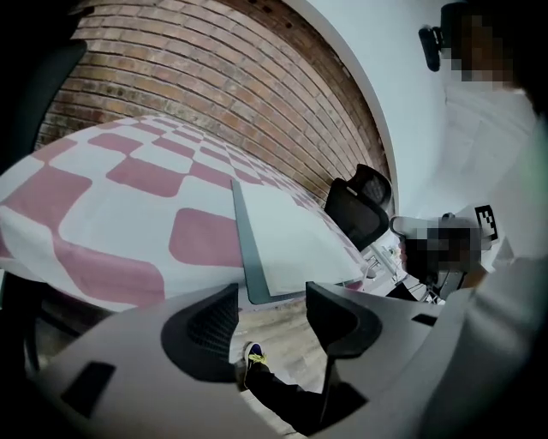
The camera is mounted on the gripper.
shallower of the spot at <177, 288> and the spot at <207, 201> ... The spot at <177, 288>.
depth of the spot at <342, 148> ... 724 millimetres.
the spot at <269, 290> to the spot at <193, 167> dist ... 207 millimetres.
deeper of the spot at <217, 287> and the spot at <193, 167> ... The spot at <193, 167>.
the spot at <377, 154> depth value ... 848 millimetres.
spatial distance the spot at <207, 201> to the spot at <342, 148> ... 903 millimetres.
